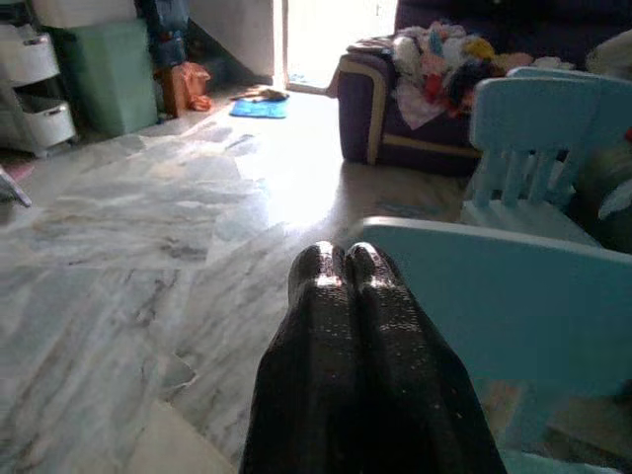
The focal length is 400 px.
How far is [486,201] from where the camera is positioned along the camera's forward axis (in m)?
1.20

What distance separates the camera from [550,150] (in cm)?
116.5

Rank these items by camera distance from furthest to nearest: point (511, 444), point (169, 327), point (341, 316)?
1. point (169, 327)
2. point (511, 444)
3. point (341, 316)

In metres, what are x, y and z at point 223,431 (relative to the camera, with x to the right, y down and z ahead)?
(-0.218, 0.447, 0.921)

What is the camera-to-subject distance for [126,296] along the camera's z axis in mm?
1228

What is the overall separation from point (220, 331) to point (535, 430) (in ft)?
2.73

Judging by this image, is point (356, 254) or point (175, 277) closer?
point (356, 254)

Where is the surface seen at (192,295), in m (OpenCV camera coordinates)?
(-0.393, 0.182, 1.247)

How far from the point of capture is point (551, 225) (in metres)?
1.15

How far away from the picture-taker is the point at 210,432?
918 millimetres

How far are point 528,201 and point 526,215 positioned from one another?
86 mm

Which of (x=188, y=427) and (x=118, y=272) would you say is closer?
(x=188, y=427)

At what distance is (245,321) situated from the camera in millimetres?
1179

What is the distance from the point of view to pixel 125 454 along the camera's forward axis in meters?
0.87

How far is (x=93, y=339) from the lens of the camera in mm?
1099

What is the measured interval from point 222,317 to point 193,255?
31.9cm

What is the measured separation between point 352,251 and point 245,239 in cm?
141.2
